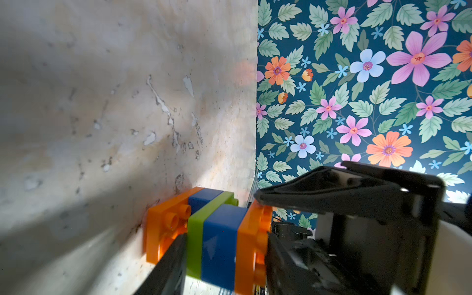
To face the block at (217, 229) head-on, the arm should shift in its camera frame up.
